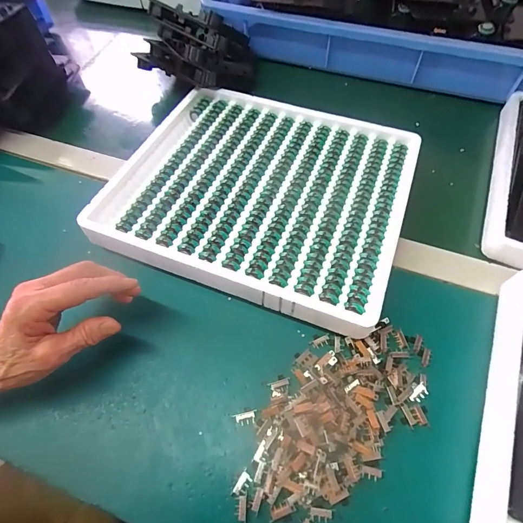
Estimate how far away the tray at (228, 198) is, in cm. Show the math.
Edges: (81, 210), (388, 284)
Actual size ≈ 36.9 cm
Size in pixels = sqrt((388 - 81)^2 + (284 - 210)^2) = 316 px
Focal length ≈ 350 px
Depth = focal length * actual size / size in pixels = 350 * 36.9 / 316 = 40.9 cm
